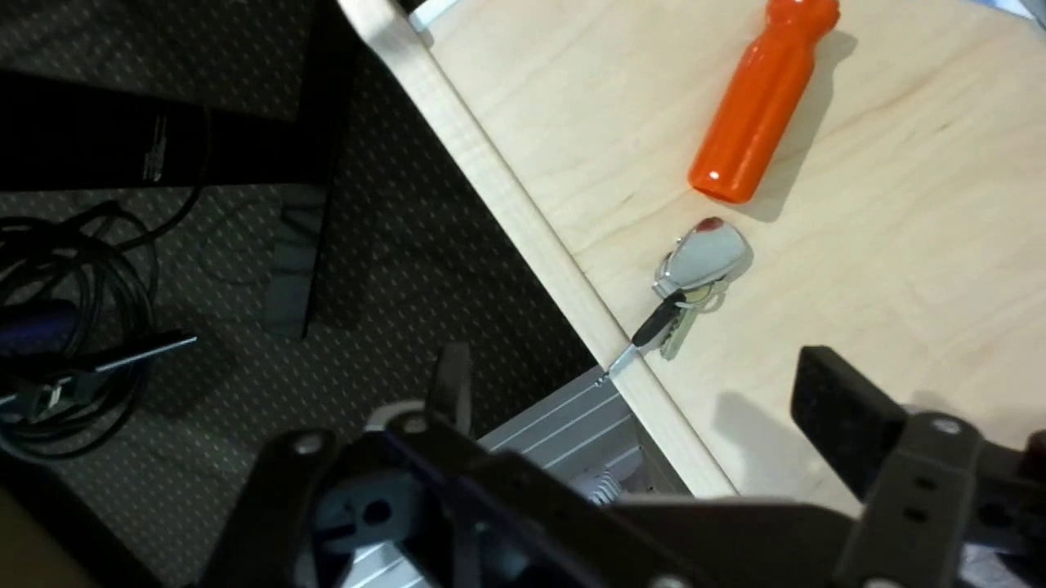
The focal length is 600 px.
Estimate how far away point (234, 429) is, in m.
1.091
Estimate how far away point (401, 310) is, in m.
1.020
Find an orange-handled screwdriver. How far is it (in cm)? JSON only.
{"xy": [775, 68], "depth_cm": 25.2}
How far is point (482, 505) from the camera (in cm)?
8.7
